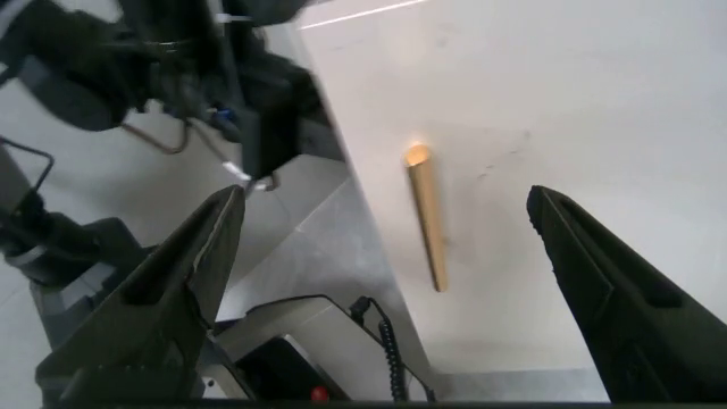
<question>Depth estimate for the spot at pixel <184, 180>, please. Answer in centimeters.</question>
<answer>77.3</answer>
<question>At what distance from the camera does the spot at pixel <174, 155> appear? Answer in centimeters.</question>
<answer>73.9</answer>
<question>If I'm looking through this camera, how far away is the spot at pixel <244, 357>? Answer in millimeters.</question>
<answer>614</answer>
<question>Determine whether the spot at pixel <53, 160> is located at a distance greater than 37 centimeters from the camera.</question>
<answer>yep</answer>
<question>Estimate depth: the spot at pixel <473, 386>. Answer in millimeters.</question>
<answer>747</answer>
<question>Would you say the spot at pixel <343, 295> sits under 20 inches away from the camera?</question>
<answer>nope</answer>
